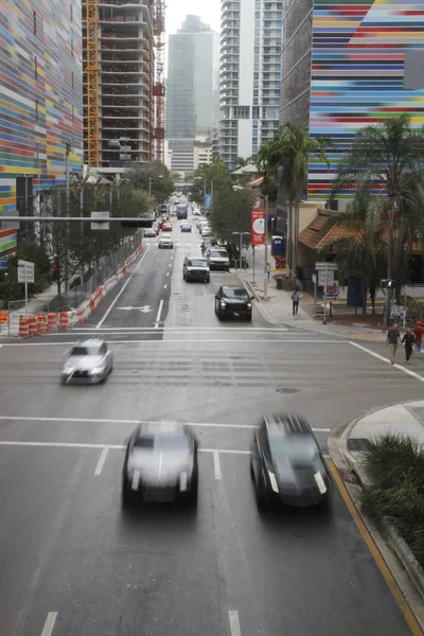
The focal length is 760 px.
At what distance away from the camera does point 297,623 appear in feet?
35.8

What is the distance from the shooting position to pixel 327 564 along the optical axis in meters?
13.0

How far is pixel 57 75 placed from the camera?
76.1 meters

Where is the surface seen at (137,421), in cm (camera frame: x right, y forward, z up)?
(-222, 2255, -307)

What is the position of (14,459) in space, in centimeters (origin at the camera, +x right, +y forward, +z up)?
(-492, 1886, -352)

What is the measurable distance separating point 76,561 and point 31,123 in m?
56.0

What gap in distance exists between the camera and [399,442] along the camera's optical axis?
59.0 ft

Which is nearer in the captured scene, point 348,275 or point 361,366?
point 361,366

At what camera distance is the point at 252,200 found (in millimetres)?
78500

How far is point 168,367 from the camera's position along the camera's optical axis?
30.9 m

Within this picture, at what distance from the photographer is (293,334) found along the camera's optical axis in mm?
39875

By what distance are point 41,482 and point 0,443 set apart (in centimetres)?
363

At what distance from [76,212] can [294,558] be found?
42.4 meters

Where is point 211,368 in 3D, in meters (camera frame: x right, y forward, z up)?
(-0.02, 30.61, -2.03)

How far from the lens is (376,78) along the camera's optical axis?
2549 inches

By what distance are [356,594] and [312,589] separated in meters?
0.69

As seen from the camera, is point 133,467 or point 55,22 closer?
point 133,467

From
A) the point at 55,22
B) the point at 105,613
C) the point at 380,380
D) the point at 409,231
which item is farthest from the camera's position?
the point at 55,22

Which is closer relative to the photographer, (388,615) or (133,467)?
(388,615)

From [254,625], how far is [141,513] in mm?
4758

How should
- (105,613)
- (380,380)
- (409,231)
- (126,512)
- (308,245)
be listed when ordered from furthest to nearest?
1. (308,245)
2. (409,231)
3. (380,380)
4. (126,512)
5. (105,613)

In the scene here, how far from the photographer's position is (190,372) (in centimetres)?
2984

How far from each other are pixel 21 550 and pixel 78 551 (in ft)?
3.36
